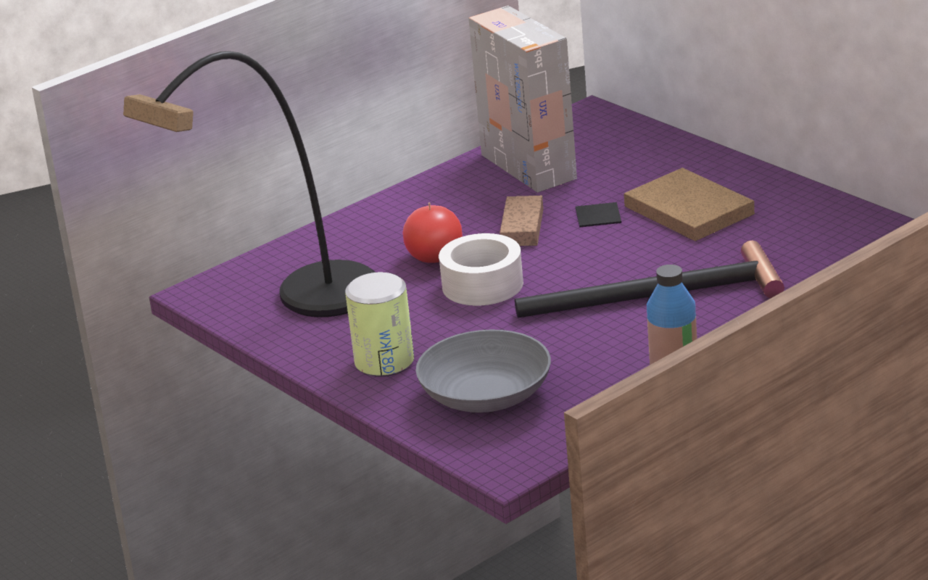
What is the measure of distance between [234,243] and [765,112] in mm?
790

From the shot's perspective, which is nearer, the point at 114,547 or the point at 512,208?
the point at 512,208

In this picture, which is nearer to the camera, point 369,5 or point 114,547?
point 369,5

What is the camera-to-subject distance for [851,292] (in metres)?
2.62

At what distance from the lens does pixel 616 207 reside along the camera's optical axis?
10.361 ft

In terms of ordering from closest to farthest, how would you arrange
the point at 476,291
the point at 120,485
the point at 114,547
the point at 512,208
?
the point at 476,291, the point at 512,208, the point at 120,485, the point at 114,547

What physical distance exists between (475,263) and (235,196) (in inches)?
18.48

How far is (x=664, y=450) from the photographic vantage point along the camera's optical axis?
2.49 metres

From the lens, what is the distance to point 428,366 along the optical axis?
109.71 inches

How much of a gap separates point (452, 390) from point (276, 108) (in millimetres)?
721

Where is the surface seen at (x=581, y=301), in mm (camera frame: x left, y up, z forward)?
(-149, -14, 2917)

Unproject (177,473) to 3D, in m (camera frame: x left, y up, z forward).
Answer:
(0.426, -0.273, 3.436)

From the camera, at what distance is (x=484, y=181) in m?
3.27

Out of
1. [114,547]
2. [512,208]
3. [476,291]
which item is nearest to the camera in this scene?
[476,291]

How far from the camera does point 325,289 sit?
2998 millimetres

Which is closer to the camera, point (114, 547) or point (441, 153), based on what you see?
point (441, 153)

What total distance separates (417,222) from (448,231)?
0.04 metres

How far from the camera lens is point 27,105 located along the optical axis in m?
5.31

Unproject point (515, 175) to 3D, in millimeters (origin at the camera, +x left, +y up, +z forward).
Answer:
(-72, 163, 3268)

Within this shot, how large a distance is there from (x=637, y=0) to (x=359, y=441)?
0.85m

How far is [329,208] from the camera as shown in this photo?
3.46m

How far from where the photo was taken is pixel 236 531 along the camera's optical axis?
3553mm

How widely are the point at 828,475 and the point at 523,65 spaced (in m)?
0.76
